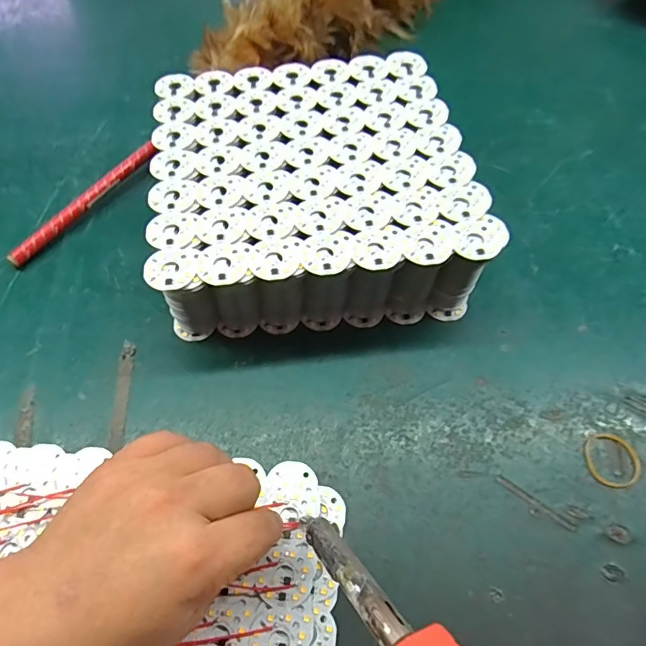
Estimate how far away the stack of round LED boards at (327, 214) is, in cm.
35.8
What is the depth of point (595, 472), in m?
0.289
